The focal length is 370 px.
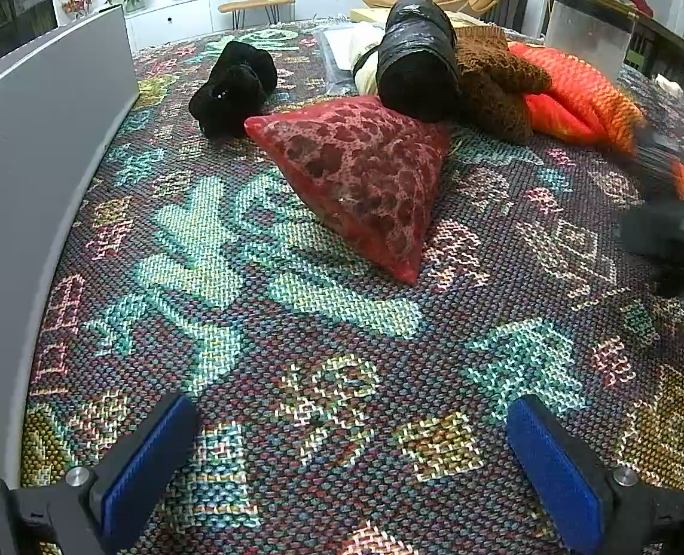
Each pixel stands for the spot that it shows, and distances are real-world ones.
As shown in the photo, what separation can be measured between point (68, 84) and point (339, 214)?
7.56 inches

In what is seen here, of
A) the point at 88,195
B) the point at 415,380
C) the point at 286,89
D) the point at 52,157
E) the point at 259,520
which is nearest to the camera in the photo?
the point at 259,520

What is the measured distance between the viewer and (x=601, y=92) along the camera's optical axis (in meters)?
0.200

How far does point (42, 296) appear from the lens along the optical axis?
0.132 meters

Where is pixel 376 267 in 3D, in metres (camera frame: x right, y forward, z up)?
(0.014, 0.150, 0.004)

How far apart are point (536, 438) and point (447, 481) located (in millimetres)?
30

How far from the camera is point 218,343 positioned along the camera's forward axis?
0.125 m

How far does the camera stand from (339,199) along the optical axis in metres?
0.130

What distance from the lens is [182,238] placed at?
160 mm

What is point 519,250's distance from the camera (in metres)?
0.158

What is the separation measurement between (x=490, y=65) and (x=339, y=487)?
0.223 meters

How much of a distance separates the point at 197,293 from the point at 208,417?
0.053 m

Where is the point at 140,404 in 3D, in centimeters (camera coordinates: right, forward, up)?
(-7.0, 10.8, -4.3)

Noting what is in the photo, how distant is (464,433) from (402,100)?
13.9cm

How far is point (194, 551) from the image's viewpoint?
79 millimetres

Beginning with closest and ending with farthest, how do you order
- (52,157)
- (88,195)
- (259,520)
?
(259,520) → (52,157) → (88,195)

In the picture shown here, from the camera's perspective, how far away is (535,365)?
121 mm

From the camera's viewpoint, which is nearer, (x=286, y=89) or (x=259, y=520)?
(x=259, y=520)

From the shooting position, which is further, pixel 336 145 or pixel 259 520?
pixel 336 145

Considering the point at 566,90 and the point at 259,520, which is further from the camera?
the point at 566,90

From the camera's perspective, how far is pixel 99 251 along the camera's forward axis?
0.156m

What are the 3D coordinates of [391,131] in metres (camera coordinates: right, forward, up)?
(0.021, 0.146, 0.062)

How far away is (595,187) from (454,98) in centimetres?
12.4
